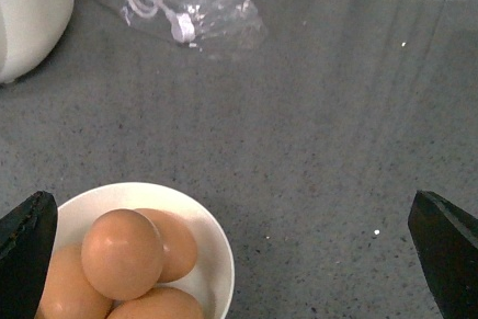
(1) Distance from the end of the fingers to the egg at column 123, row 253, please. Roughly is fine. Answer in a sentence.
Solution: The fingertips are 122 mm from the egg at column 123, row 253.
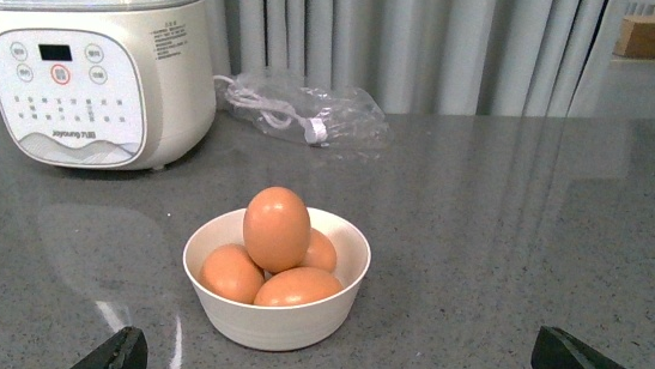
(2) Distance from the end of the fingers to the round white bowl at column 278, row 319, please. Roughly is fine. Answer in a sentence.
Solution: The fingertips are 166 mm from the round white bowl at column 278, row 319.
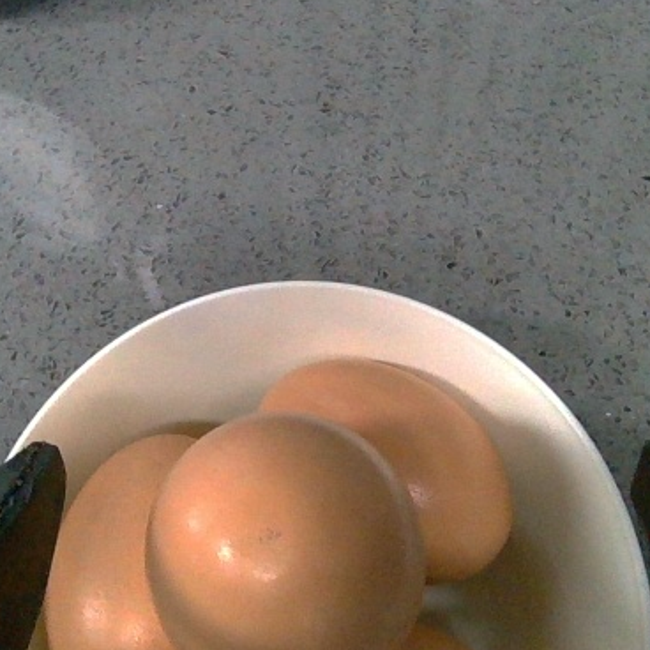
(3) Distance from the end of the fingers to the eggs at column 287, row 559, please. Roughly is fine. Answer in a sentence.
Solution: The fingertips are 18 mm from the eggs at column 287, row 559.
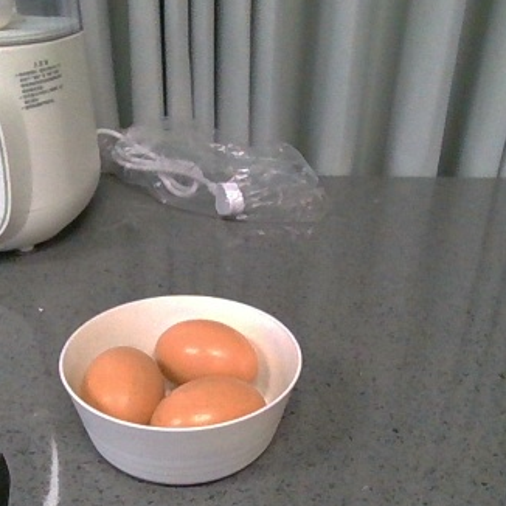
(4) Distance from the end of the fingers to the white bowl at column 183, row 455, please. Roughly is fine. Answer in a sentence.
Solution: The fingertips are 175 mm from the white bowl.
